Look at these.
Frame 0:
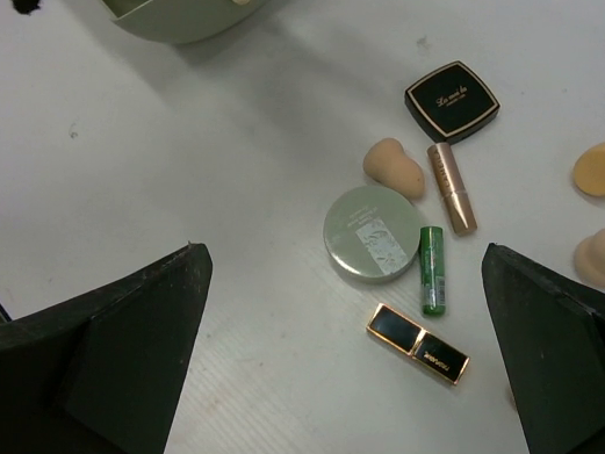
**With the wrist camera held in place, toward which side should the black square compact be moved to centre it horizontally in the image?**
left

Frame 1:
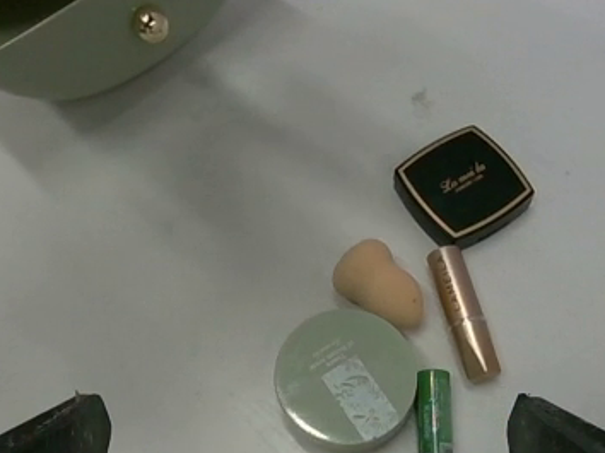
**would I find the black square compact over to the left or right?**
right

